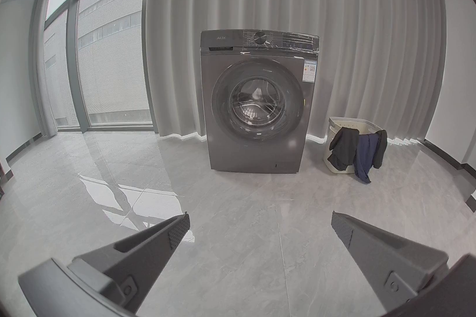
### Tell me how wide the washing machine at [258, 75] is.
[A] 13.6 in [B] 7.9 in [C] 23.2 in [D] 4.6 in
C

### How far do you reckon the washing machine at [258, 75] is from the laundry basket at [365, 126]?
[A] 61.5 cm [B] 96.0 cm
B

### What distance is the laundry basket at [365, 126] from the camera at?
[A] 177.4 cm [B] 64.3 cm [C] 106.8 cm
C

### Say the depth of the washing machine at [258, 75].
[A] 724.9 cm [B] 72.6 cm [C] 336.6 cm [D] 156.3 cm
B

